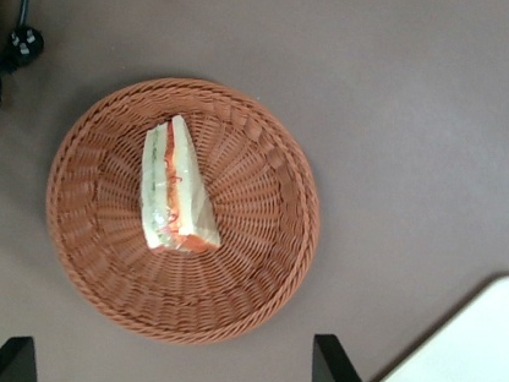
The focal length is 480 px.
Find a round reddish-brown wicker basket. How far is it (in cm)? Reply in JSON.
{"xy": [181, 298], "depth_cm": 57.7}
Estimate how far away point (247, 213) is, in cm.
54.3
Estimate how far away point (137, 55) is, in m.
0.528
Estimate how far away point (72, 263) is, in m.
0.536
